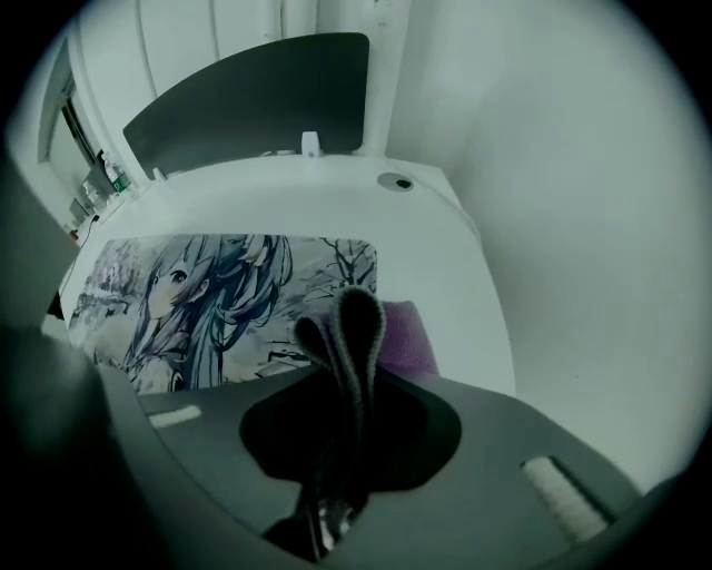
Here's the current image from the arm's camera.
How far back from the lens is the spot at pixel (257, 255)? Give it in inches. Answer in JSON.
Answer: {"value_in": 7.2}
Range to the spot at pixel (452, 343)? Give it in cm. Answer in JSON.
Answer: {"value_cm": 14.1}
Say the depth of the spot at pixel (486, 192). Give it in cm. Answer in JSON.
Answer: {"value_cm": 29.8}
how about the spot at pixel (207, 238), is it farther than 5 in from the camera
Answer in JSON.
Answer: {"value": true}
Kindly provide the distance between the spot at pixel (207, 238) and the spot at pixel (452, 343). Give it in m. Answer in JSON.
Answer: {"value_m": 0.336}
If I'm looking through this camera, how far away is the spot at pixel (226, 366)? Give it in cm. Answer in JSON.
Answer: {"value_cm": 11.9}
